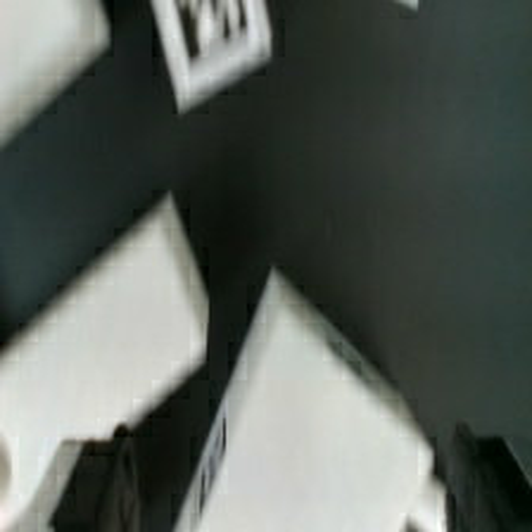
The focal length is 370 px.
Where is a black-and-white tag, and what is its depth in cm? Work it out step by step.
Position in the image: (210, 46)
Endpoints: (168, 55), (269, 30)
Apparent size = sqrt((269 - 168)^2 + (55 - 30)^2) = 104 px
Actual size ≈ 3.0 cm
Distance from the camera = focal length * actual size / apparent size = 370 * 3.0 / 104 = 10.7 cm
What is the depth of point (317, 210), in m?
0.153
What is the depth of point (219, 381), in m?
0.161
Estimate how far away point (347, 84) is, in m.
0.146
